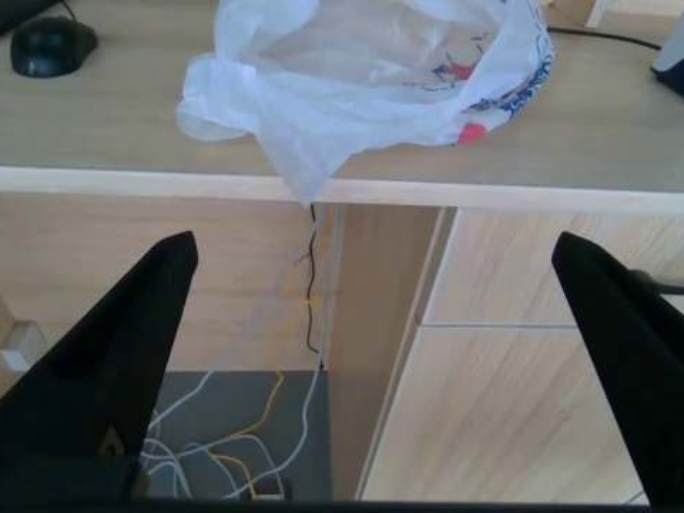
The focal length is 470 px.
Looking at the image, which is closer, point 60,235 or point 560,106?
point 560,106

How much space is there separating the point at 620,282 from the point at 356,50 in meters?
0.36

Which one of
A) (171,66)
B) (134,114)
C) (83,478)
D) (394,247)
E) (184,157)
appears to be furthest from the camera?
(394,247)

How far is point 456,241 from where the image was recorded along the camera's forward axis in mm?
325

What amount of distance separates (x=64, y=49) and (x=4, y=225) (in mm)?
626

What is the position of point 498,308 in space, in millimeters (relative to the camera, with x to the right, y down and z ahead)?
(125, 41, 373)

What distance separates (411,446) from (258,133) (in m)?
0.41

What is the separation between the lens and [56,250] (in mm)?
882

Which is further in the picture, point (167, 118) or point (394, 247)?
point (394, 247)

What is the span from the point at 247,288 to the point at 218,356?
0.26 m

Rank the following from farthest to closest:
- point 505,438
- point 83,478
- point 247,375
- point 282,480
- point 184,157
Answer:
point 247,375, point 282,480, point 505,438, point 184,157, point 83,478

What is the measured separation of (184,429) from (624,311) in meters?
1.13

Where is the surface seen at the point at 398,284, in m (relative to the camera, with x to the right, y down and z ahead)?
(0.053, 0.026, 0.441)

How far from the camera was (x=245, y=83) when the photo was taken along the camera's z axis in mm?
245

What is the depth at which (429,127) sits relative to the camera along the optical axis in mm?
263

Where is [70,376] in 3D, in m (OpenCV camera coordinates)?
(-0.048, 0.021, 0.081)

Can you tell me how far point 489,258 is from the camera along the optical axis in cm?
33.5

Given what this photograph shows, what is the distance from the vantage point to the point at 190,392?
1124mm

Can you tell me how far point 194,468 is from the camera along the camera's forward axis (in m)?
1.02

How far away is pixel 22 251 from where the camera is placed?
2.886 ft

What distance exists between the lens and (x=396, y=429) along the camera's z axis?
0.50 metres

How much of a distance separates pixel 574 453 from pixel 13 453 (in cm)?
61.8

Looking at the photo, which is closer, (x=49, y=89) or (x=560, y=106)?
(x=49, y=89)
